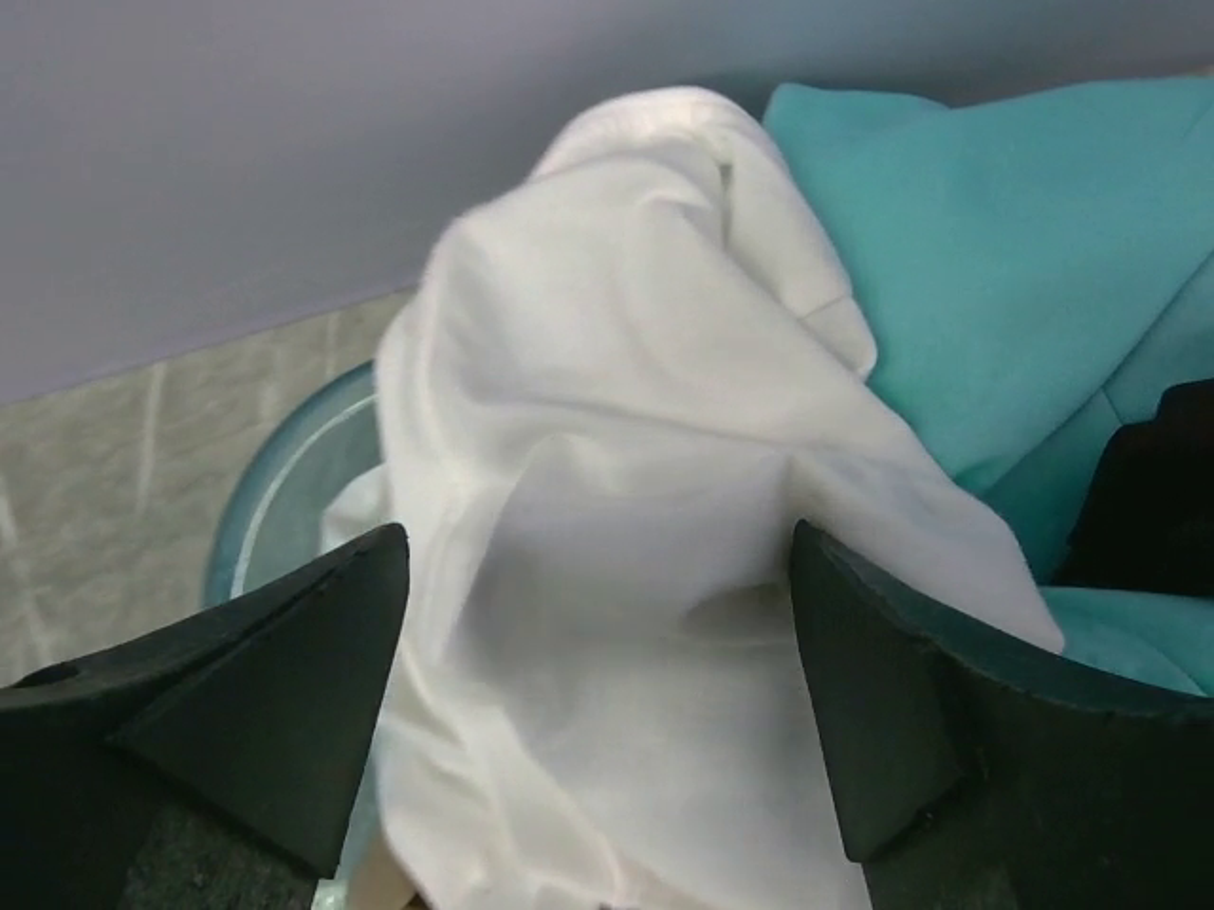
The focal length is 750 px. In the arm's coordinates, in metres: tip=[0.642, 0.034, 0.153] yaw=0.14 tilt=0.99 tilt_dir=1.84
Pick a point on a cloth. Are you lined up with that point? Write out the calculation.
Cloth: at (621, 370)
Where the gripper would land if it went straight down: (595, 543)
Gap right in the picture ≈ 0.003 m
Gap up in the picture ≈ 0.038 m
Picture right, in the arm's axes = (cos(yaw), sin(yaw)) = (cos(0.14), sin(0.14)) = (0.990, 0.140)
Picture up, in the arm's axes = (-sin(yaw), cos(yaw)) = (-0.140, 0.990)
Move = gap right × picture right + gap up × picture up = 0.003 × (0.990, 0.140) + 0.038 × (-0.140, 0.990) = (-0.002, 0.038) m
Goal = tip + move = (0.642, 0.034) + (-0.002, 0.038) = (0.640, 0.072) m
Distance to move = √((-0.002)² + 0.038²) = 0.038 m
Lined up (within 0.02 m)? 0.038 ≥ 0.02, so no
